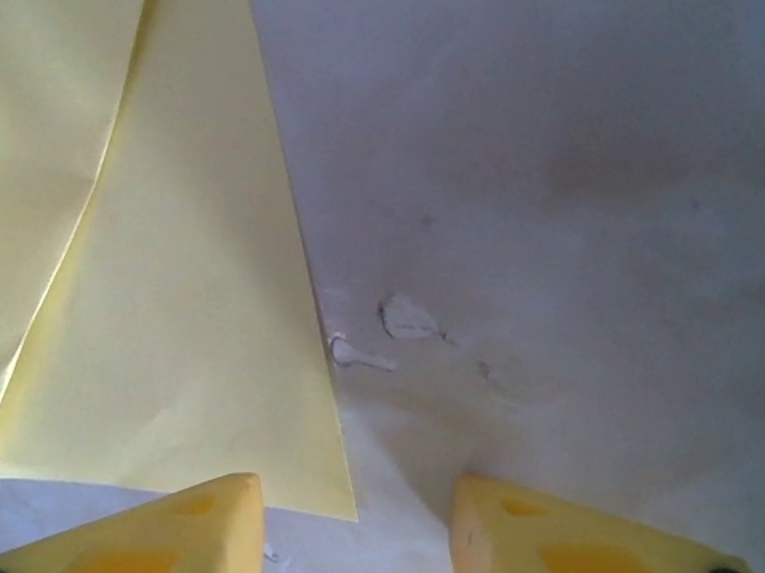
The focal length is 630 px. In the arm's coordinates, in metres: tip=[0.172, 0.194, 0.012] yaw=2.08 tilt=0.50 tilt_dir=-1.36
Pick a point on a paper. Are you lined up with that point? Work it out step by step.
Paper: at (119, 328)
Where the gripper would land: (375, 485)
Offset right in the image ≈ -0.051 m
Offset up in the image ≈ 0.018 m
Image right, in the arm's axes = (cos(yaw), sin(yaw)) = (cos(2.08), sin(2.08)) = (-0.487, 0.873)
Image up, in the arm's axes = (-sin(yaw), cos(yaw)) = (-0.873, -0.487)
Move = offset right × image right + offset up × image up = -0.051 × (-0.487, 0.873) + 0.018 × (-0.873, -0.487) = (0.009, -0.053) m
Goal = tip + move = (0.172, 0.194) + (0.009, -0.053) = (0.181, 0.141) m
Length of the move = √(0.009² + (-0.053)²) = 0.054 m
Lined up (within 0.02 m)? 0.054 ≥ 0.02, so no
